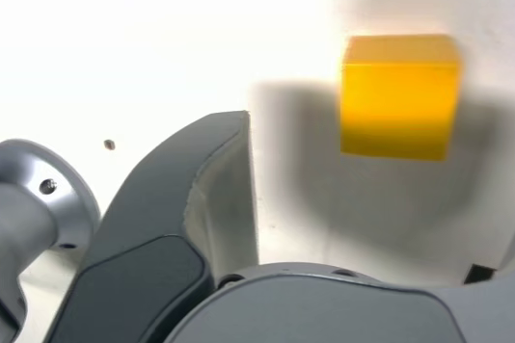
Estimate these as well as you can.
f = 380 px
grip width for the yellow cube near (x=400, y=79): 3.9 cm
